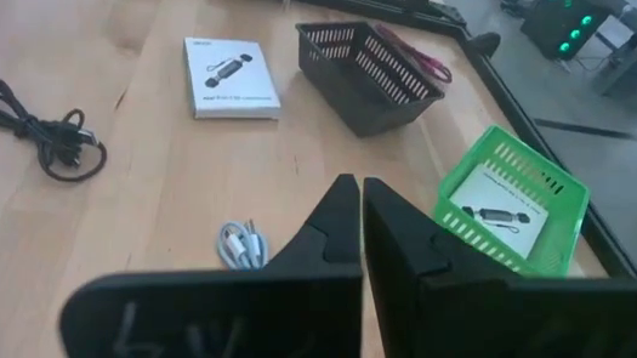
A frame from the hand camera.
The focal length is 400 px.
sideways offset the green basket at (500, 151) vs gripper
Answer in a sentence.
The arm's lateral step to align the jaws with the green basket at (500, 151) is 17.7 cm to the right.
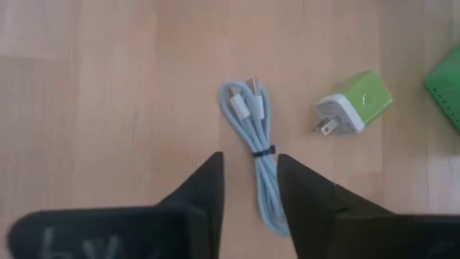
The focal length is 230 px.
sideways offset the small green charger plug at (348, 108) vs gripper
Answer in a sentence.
The arm's lateral step to align the jaws with the small green charger plug at (348, 108) is 7.1 cm to the right.
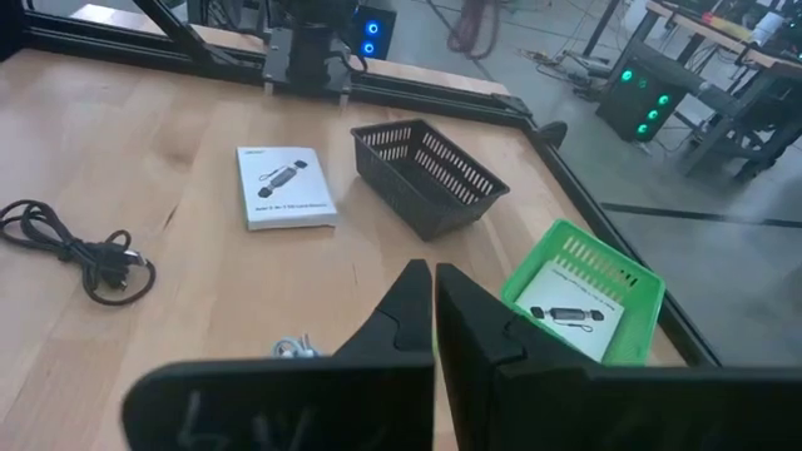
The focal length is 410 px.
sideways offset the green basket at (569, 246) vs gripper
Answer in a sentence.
The arm's lateral step to align the jaws with the green basket at (569, 246) is 16.5 cm to the right.
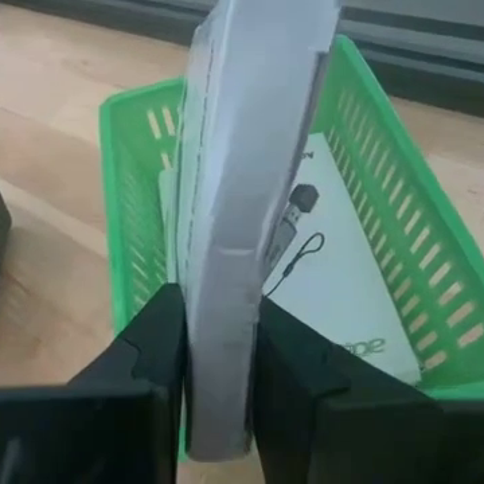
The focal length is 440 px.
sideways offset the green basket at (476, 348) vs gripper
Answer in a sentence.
The arm's lateral step to align the jaws with the green basket at (476, 348) is 7.8 cm to the right.
